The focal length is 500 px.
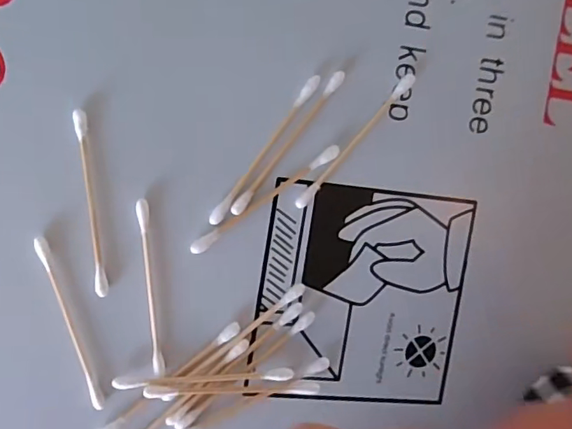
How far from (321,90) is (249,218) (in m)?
0.06

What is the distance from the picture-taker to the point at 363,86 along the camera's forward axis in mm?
203

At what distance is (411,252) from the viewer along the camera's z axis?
219 millimetres

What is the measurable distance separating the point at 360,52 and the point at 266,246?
0.09 meters

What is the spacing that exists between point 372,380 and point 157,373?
0.09 metres

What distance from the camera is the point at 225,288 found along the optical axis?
0.20 metres

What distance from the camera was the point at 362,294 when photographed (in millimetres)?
217

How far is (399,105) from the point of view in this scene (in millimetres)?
209

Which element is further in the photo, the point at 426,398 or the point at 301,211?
the point at 426,398

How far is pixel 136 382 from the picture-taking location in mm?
196

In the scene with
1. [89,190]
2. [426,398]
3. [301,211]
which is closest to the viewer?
[89,190]

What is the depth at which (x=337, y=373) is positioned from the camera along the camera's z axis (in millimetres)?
219

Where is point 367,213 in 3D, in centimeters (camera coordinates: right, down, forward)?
(3.4, 0.0, 21.3)

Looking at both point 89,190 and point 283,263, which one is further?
point 283,263

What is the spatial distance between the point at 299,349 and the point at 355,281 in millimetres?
38

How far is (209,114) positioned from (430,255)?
112 millimetres

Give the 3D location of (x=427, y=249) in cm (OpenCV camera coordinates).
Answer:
(6.1, 1.5, 22.0)

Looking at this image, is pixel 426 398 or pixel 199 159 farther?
pixel 426 398

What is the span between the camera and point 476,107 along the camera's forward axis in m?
0.22

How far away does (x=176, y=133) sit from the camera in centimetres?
19.2

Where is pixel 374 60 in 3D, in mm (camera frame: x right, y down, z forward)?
(36, -64, 203)

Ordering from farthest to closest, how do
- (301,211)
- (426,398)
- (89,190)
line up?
(426,398), (301,211), (89,190)
